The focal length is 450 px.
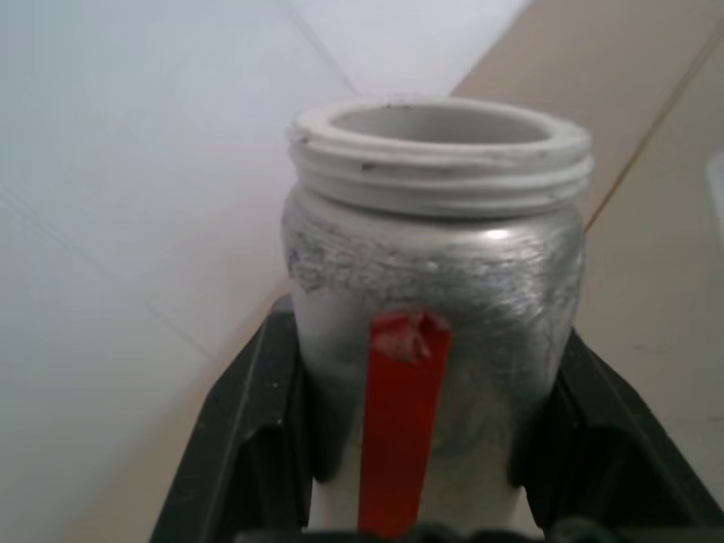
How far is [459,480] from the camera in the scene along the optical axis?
0.065 meters

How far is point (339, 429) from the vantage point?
2.60 inches

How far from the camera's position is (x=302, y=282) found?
6.0 centimetres

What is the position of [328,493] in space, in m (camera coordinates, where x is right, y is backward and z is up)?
(-0.005, -0.073, -0.037)

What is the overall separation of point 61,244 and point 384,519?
1.627ft

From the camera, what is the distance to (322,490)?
0.243ft

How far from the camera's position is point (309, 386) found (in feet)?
0.220

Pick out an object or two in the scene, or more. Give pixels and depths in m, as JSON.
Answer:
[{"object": "jar", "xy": [436, 295], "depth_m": 0.054}]

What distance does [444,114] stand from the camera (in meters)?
0.072

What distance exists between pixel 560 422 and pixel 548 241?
0.027m

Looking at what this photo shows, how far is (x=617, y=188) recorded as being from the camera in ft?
0.869

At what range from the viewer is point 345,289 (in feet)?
0.186

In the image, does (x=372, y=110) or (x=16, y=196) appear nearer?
(x=372, y=110)

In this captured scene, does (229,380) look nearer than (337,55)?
Yes

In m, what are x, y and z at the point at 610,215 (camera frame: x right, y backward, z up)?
(0.143, -0.254, 0.032)

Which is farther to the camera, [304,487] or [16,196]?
[16,196]

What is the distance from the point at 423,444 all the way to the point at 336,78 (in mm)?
621

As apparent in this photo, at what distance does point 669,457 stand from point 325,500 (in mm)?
52
